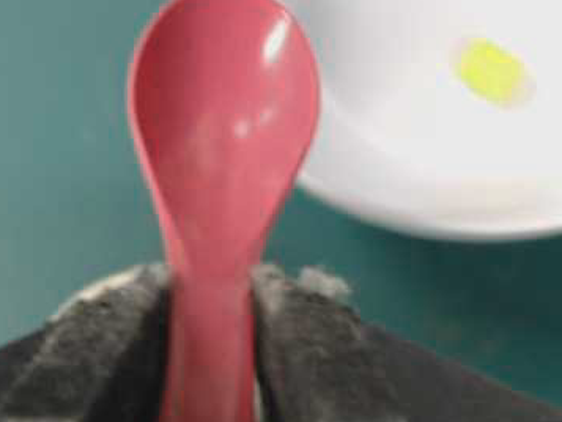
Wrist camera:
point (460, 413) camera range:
0.096 m.
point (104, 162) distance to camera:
0.323 m.
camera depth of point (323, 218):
0.311 m.
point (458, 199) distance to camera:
0.272 m.
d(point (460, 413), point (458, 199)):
0.180 m.
